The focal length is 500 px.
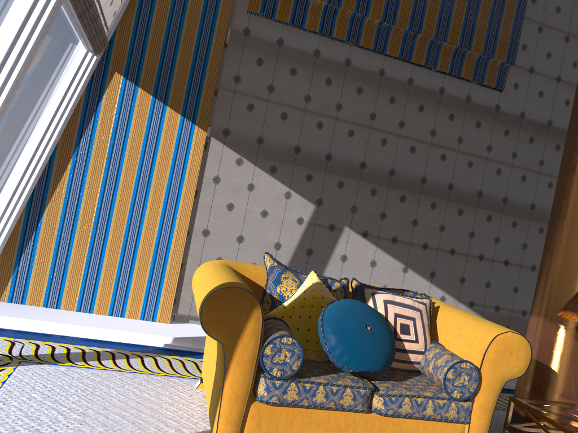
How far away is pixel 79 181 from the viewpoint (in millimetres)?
4073

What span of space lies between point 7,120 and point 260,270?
23.7 metres

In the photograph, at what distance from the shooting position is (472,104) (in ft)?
16.5

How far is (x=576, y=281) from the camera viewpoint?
336 centimetres

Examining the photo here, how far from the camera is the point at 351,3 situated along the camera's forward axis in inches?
176

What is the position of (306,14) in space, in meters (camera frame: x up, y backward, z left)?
(1.85, -4.46, -0.06)

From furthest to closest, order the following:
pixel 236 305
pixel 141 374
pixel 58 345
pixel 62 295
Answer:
pixel 62 295
pixel 58 345
pixel 141 374
pixel 236 305

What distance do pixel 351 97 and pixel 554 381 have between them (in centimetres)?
288

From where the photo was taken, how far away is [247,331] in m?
2.36

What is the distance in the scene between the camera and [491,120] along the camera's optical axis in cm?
511

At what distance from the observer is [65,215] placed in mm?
4056

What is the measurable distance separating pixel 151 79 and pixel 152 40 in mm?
324

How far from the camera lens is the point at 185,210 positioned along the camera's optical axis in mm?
4310

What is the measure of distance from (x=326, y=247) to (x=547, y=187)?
2.55 meters

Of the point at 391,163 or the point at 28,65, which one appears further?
the point at 391,163

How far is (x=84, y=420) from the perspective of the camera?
2.48m

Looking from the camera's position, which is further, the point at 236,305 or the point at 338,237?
the point at 338,237

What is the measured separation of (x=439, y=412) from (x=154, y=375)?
5.90 ft

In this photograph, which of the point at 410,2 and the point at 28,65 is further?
the point at 410,2

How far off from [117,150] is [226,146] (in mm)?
905

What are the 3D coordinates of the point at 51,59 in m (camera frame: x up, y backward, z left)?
(7.55, -23.27, 11.56)

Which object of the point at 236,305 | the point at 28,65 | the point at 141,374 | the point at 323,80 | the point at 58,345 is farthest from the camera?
the point at 323,80

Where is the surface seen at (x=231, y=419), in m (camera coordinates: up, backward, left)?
(-0.94, -2.37, 0.32)
